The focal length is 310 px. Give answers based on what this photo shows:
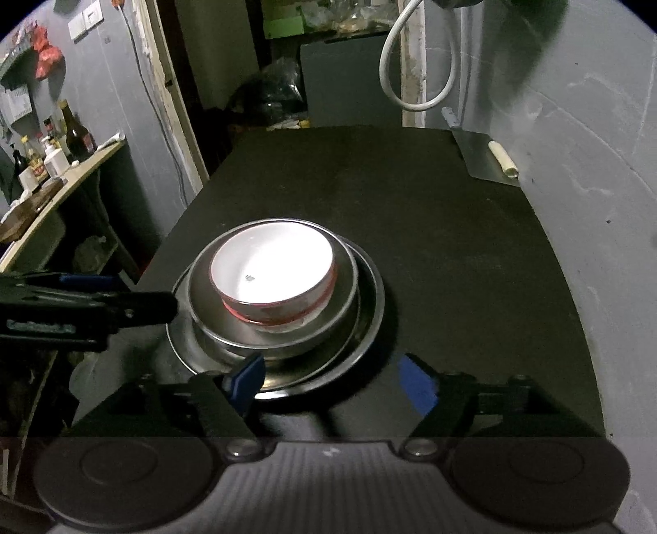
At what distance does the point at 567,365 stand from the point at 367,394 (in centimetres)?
17.3

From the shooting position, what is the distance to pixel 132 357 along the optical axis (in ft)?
0.801

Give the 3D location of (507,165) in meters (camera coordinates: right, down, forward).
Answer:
(0.254, -0.174, 0.368)

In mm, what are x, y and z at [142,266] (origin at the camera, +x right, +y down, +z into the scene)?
(-858, -81, 1177)

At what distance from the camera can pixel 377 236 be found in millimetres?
314

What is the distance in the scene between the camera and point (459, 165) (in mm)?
401

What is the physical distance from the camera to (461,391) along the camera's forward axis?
0.267 feet

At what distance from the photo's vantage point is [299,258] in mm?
203

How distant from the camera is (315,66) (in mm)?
911

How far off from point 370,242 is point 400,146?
238 millimetres

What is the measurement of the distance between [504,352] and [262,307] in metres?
0.188

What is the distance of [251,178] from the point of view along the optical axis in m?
0.425

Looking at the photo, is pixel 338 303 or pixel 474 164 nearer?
pixel 338 303

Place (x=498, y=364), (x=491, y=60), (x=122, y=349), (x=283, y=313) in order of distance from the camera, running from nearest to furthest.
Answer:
(x=283, y=313) → (x=498, y=364) → (x=122, y=349) → (x=491, y=60)

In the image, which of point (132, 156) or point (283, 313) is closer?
point (283, 313)

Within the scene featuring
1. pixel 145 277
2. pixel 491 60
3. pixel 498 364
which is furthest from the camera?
pixel 491 60

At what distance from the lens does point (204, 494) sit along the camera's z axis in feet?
0.128

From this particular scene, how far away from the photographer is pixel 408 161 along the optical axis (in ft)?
1.360

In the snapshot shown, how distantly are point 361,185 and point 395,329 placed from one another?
0.214m

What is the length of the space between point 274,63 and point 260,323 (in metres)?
1.855

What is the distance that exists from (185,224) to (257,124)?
145.7 centimetres

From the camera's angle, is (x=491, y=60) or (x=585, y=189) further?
(x=491, y=60)

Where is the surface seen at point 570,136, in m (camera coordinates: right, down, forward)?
(0.248, -0.156, 0.219)
